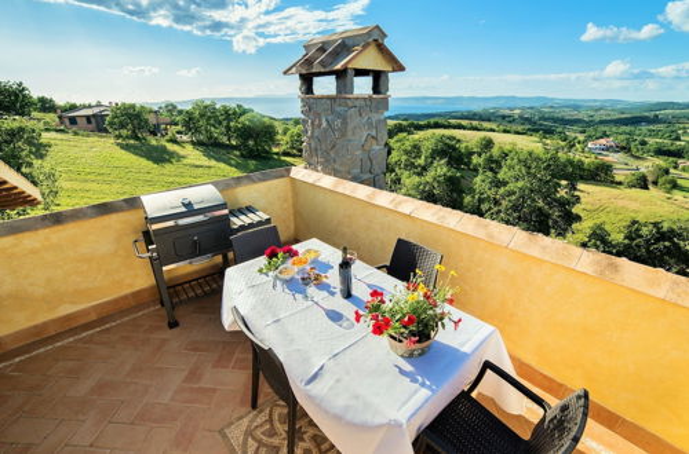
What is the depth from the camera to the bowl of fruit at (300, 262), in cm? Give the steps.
Opposite edges: (290, 265), (308, 259)
Actual span across the line of sight: about 16.5 cm
Span in pixels = sqrt((308 - 290)^2 + (265 - 259)^2) = 19 px
Focal length: about 300 px
Depth = focal length * actual span / span in pixels = 300 * 16.5 / 19 = 260.5 cm
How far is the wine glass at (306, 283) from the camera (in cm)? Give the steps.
Opposite edges: (307, 269), (304, 298)
Actual span across the line of sight: about 23.7 cm
Span in pixels = sqrt((307 - 304)^2 + (298 - 269)^2) = 29 px
Depth = focal length * actual span / span in pixels = 300 * 23.7 / 29 = 245.2 cm
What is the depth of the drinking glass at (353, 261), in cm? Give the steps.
Opposite edges: (355, 250), (351, 276)
Actual span across the line of sight: about 20.5 cm
Span in pixels = sqrt((355 - 351)^2 + (276 - 250)^2) = 26 px
Depth = focal length * actual span / span in pixels = 300 * 20.5 / 26 = 236.5 cm
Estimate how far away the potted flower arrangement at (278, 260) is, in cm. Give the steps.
Opposite edges: (258, 271), (293, 247)
Actual span across the line of sight: about 36.7 cm
Span in pixels = sqrt((293 - 258)^2 + (271 - 247)^2) = 42 px
Depth = focal length * actual span / span in pixels = 300 * 36.7 / 42 = 262.1 cm
